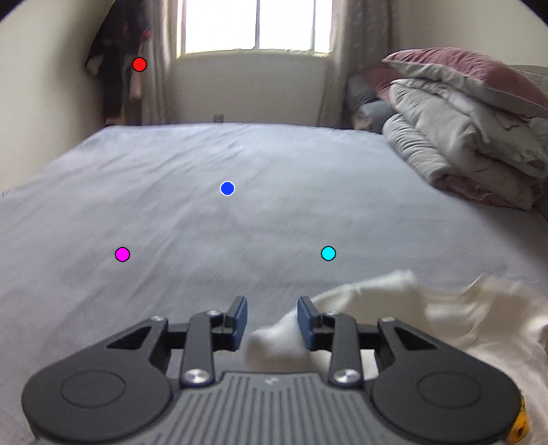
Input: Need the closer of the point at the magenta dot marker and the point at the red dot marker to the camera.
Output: The point at the magenta dot marker.
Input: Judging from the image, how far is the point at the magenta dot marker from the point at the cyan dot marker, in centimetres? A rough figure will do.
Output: 30 cm.
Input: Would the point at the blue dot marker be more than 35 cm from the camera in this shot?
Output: Yes.
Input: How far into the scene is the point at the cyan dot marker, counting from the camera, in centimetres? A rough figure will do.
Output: 36 cm.
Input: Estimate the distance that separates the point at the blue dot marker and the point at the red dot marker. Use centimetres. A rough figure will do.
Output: 189 cm.
